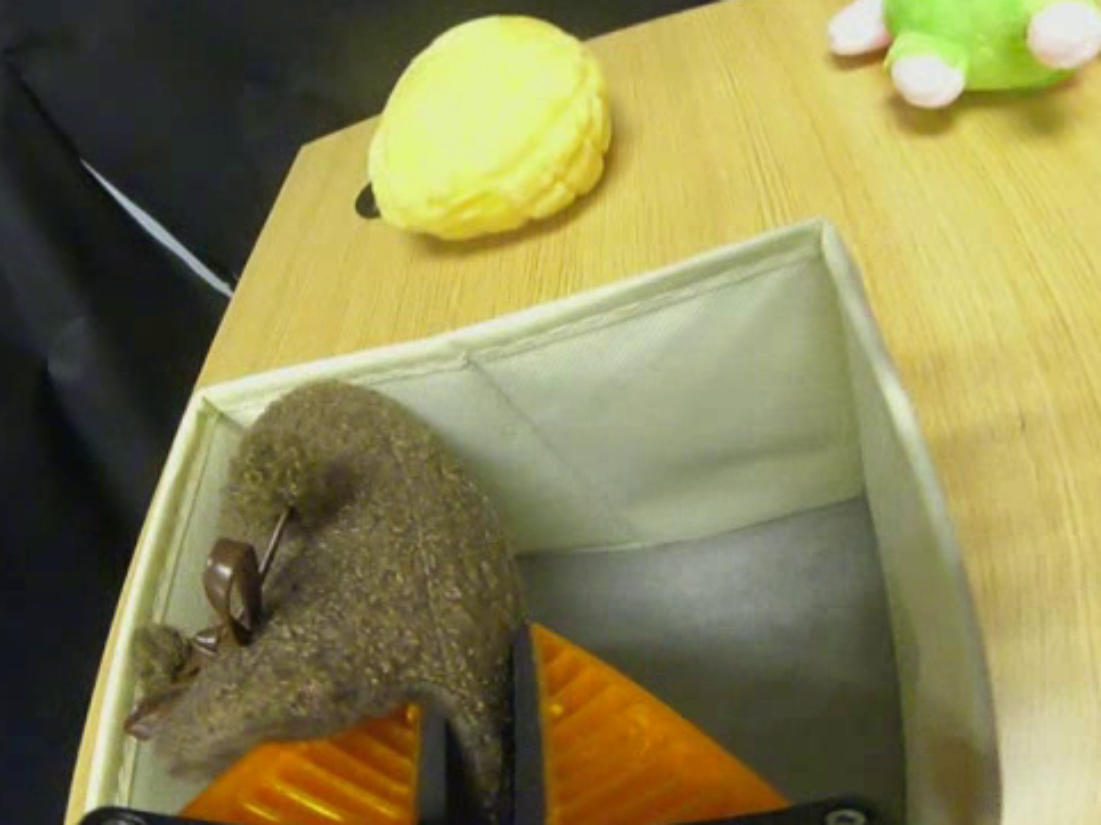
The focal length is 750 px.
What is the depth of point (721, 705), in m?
0.219
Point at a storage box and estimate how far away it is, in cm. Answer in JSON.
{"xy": [680, 427], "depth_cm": 20.4}
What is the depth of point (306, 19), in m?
0.716
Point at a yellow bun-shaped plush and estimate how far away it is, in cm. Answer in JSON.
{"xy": [488, 142], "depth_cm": 40.8}
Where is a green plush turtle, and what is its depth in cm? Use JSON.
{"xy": [983, 17], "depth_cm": 28.2}
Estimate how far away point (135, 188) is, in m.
0.931
